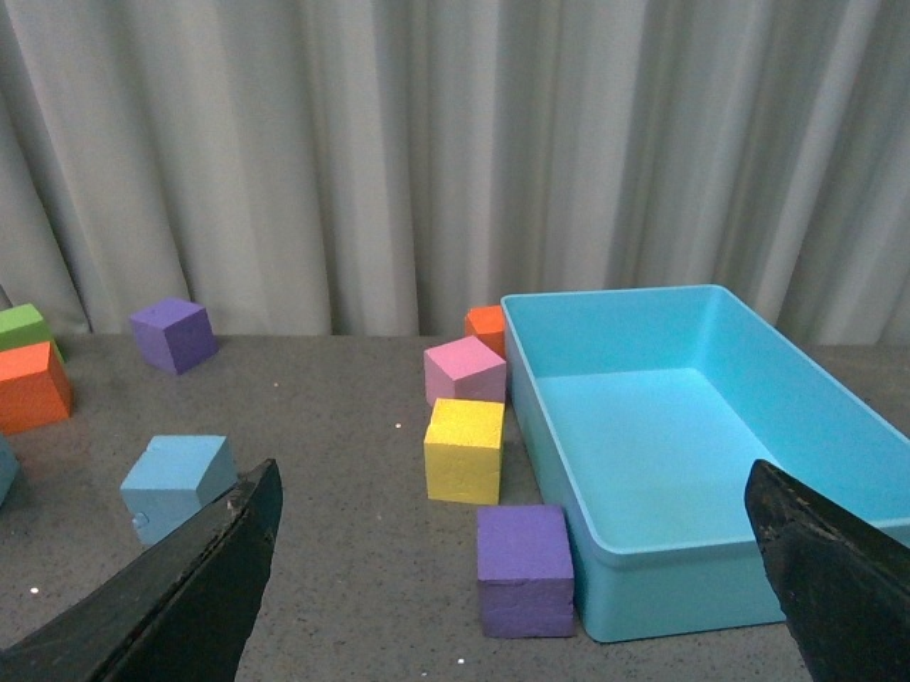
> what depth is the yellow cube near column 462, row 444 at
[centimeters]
43.3
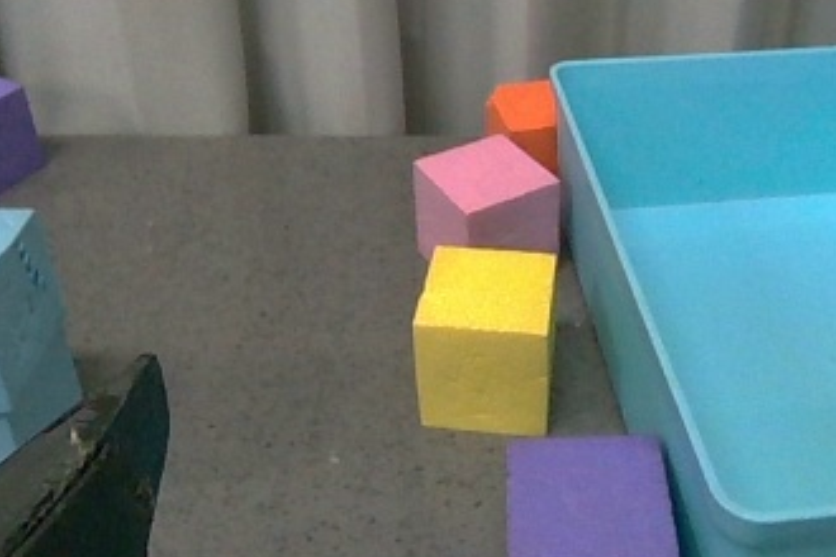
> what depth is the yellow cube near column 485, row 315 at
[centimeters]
43.8
